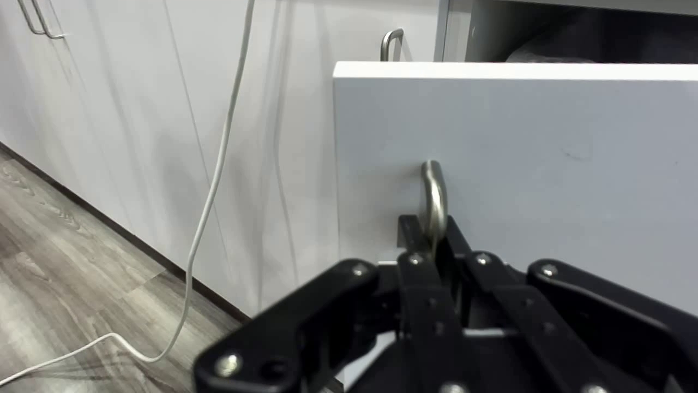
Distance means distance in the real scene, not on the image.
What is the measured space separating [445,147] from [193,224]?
0.890m

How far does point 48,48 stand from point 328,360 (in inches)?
48.43

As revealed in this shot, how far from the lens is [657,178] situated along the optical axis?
0.152 metres

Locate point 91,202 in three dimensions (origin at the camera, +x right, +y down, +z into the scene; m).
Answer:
(-0.913, 0.015, 1.402)

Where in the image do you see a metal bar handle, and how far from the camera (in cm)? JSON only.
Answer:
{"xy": [434, 197], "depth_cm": 14.6}

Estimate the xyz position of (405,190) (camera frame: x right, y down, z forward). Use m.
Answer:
(0.021, -0.003, 0.161)

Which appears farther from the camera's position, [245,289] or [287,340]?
[245,289]

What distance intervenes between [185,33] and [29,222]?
134.8 cm

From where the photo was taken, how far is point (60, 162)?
4.608 ft

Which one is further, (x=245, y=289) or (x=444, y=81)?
(x=245, y=289)

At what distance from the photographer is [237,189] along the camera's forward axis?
2.393 ft

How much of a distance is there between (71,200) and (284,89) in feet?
4.967

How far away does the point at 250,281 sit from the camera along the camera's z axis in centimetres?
88.5

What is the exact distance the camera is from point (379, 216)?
16.8 centimetres

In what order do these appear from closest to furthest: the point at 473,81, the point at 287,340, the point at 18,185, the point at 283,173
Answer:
the point at 287,340 < the point at 473,81 < the point at 283,173 < the point at 18,185

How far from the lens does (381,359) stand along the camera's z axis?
0.292 ft

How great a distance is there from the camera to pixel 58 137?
1.291 metres

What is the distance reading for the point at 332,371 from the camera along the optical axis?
4.41 inches

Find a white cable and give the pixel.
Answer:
(220,159)
